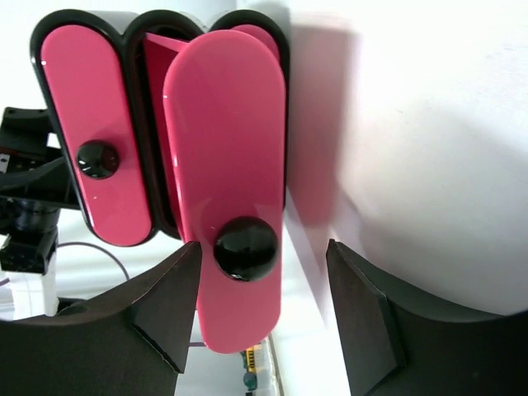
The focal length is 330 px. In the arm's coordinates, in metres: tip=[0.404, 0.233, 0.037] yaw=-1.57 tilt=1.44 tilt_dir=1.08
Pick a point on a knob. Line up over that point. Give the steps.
Knob: at (246, 243)
Spot straight below the gripper: (263, 249)
Offset right in the image ≈ 0.002 m
Offset up in the image ≈ 0.005 m
Image right, in the arm's axes = (cos(yaw), sin(yaw)) = (cos(-1.57), sin(-1.57)) = (0.001, -1.000)
Image up, in the arm's axes = (-sin(yaw), cos(yaw)) = (1.000, 0.001)
Move = offset right × image right + offset up × image up = 0.002 × (0.001, -1.000) + 0.005 × (1.000, 0.001) = (0.005, -0.002) m
Goal = tip + move = (0.404, 0.233) + (0.005, -0.002) = (0.409, 0.231) m
Length of the move = √(0.005² + (-0.002)²) = 0.005 m
Already lined up (within 0.02 m)? 0.005 < 0.02, so yes
